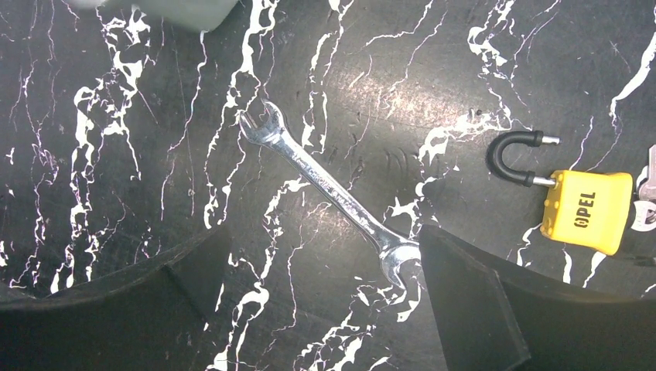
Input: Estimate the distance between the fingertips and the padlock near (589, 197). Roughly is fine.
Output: 0.17 m in a straight line.
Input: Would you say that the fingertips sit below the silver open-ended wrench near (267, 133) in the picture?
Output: Yes.
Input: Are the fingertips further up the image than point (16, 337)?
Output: Yes.
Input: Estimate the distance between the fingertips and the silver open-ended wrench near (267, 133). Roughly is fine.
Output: 0.12 m in a straight line.
